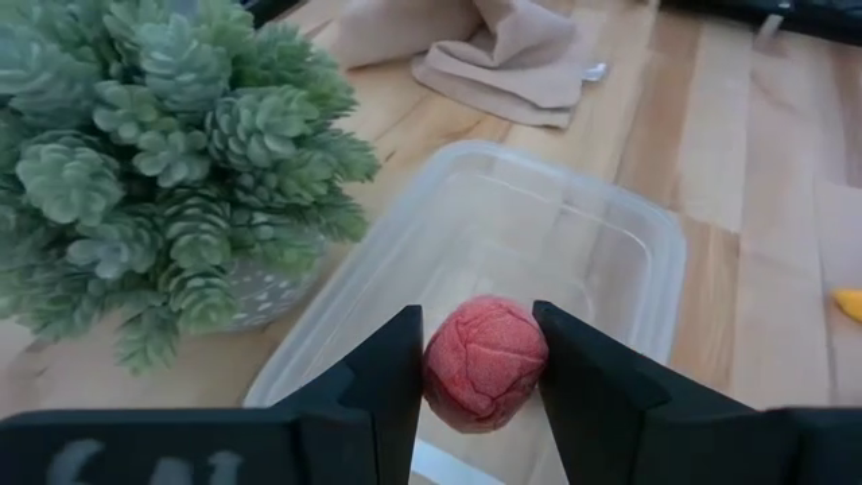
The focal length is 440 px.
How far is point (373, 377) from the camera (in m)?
0.068
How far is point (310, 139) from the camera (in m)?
0.147
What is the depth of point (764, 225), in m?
0.267
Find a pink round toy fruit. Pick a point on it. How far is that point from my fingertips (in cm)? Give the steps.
Where the fingertips would meet: pixel (475, 323), depth ≈ 11.0 cm
Pink round toy fruit: pixel (486, 352), depth ≈ 8.5 cm
Forward = object depth − fingertip depth = 8.5 − 11.0 = -2.5 cm
Right of the fingertips ≈ 0.0 cm
Down from the fingertips ≈ 0.1 cm
Straight-line distance = √(forward² + right² + down²) = √((-2.5)² + 0.0² + 0.1²) = 2.5 cm
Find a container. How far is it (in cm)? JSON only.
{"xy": [504, 227], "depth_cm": 25.8}
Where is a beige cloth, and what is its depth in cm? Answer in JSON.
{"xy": [501, 62], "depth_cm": 32.1}
